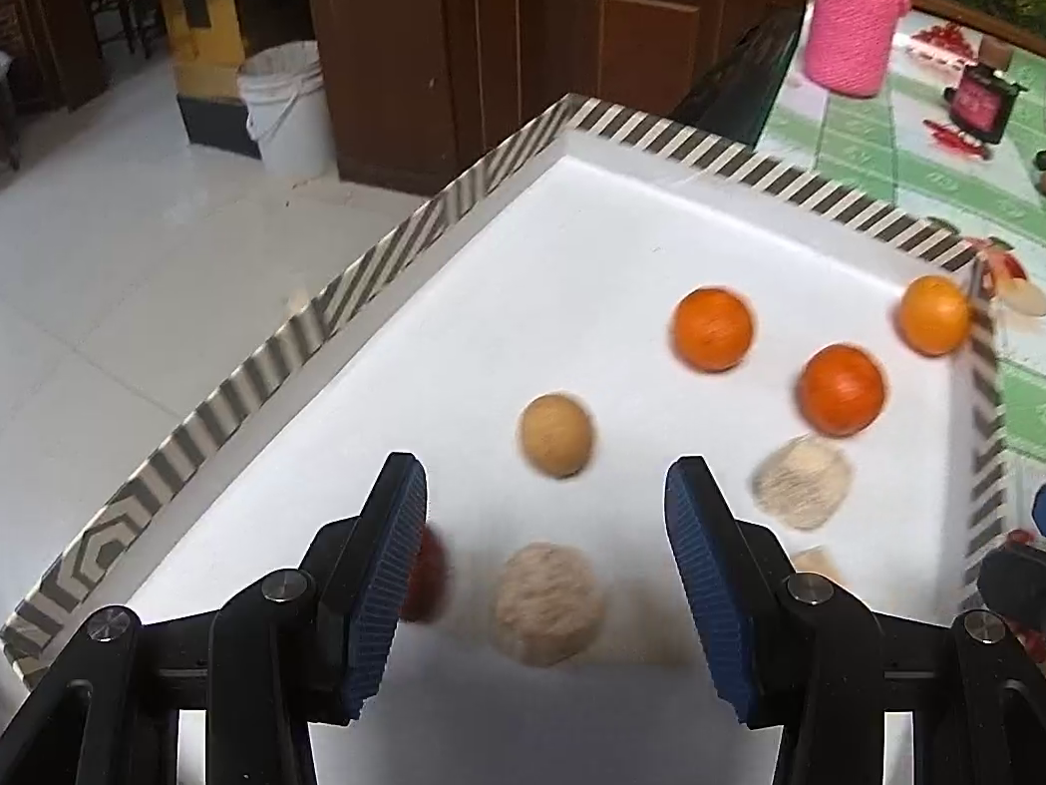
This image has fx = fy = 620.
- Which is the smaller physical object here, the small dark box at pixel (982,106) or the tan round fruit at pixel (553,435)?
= tan round fruit
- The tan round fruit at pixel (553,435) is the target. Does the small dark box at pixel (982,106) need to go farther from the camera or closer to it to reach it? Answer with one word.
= closer
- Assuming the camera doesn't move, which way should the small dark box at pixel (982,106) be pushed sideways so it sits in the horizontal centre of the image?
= left
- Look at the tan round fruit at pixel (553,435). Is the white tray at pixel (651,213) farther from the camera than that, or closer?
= farther
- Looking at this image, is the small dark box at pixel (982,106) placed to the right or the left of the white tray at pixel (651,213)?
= right
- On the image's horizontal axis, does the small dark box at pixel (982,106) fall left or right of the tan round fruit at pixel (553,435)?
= right
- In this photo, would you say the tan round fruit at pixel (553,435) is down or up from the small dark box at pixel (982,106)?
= down
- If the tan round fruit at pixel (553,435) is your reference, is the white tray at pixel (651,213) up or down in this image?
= up
